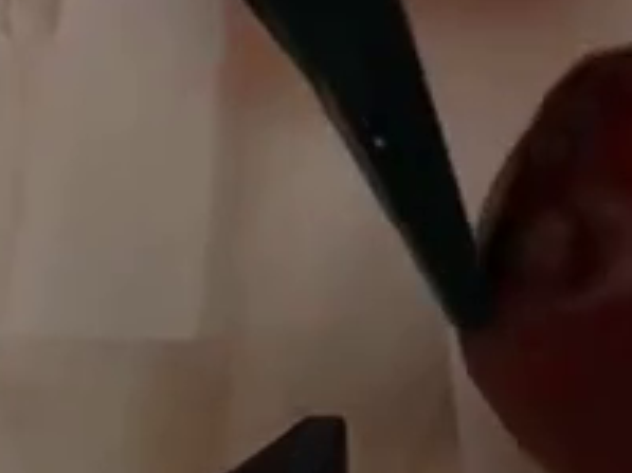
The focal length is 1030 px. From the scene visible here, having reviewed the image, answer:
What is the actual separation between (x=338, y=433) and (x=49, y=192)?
0.156 m

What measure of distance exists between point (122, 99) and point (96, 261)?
0.162 feet

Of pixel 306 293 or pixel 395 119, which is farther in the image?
pixel 306 293

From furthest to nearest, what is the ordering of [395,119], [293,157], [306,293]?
[293,157]
[306,293]
[395,119]

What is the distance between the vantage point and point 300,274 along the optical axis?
22.9cm

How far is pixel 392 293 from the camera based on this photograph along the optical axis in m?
0.226

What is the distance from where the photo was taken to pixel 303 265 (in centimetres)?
23.0

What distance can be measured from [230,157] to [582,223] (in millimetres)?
124

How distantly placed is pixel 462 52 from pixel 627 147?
137 mm

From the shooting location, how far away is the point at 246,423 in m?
0.206

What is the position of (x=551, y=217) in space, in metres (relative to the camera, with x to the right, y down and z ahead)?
(0.034, -0.003, 0.144)

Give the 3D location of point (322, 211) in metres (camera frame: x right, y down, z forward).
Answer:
(0.002, -0.006, 0.240)

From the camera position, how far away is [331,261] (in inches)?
9.11

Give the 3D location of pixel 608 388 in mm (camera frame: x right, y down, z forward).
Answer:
(41, 21, 139)

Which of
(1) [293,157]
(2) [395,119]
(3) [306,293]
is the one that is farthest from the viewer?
(1) [293,157]

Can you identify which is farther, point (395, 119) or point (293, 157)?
point (293, 157)

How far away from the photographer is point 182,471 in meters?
0.199

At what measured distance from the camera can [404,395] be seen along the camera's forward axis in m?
0.210

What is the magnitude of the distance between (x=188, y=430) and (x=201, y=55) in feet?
0.353

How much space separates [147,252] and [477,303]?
0.327ft

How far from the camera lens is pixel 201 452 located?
20.2cm

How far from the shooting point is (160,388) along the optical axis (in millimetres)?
210

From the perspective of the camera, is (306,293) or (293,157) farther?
(293,157)
